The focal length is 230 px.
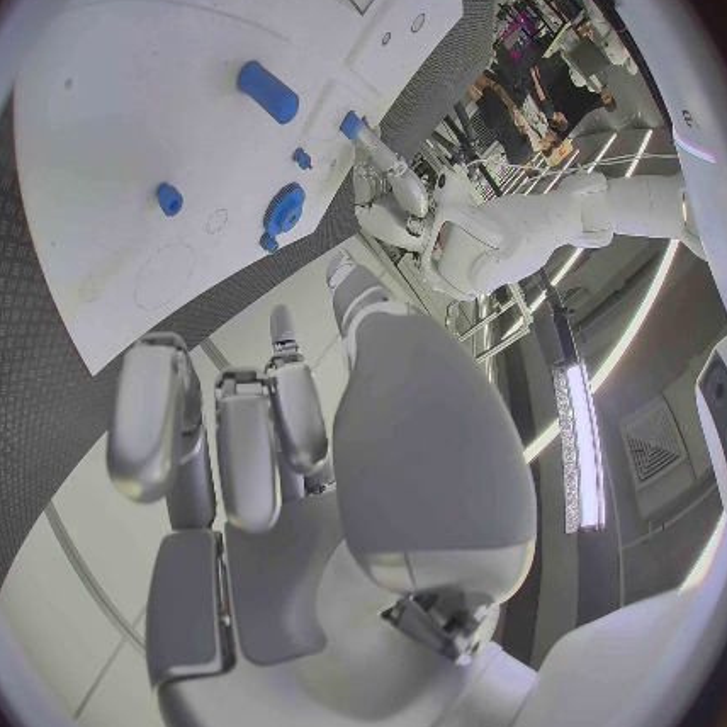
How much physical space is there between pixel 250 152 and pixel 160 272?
0.368 feet

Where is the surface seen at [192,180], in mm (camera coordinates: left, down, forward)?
(117, -103, 111)

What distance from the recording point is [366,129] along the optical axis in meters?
0.213

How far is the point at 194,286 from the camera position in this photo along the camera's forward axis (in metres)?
0.200

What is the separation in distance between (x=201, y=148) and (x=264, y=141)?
61 millimetres

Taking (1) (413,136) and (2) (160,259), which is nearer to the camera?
(2) (160,259)

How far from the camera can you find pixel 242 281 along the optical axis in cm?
30.2

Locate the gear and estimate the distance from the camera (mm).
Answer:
(282,211), 229 mm

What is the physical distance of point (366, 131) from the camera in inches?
8.43

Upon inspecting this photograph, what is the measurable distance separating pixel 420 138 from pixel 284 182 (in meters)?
0.502

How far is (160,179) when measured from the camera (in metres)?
0.086

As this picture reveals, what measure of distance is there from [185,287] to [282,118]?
178 mm

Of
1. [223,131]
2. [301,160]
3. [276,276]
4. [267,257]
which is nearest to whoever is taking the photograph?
[223,131]

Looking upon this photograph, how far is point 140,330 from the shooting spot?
0.505 feet

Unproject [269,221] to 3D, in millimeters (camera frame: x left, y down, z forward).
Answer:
(106, -131, 227)

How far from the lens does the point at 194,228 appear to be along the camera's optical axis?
0.145 m

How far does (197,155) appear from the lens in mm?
99

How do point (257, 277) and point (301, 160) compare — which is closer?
point (301, 160)
